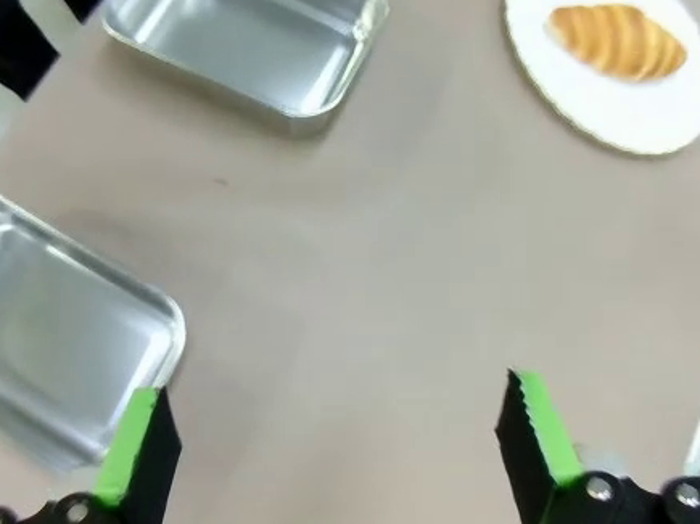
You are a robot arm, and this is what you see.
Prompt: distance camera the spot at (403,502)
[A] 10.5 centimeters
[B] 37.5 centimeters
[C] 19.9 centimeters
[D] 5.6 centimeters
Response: B

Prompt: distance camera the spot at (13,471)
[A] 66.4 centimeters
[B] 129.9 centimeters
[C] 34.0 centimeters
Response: C

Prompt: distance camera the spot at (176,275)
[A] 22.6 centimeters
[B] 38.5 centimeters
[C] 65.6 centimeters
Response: B

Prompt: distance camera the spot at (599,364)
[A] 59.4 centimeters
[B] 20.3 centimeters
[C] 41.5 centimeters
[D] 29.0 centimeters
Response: C

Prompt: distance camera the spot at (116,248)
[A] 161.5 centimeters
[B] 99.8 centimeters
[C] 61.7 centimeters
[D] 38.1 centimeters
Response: D

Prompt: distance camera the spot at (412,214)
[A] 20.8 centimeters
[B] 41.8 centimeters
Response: B

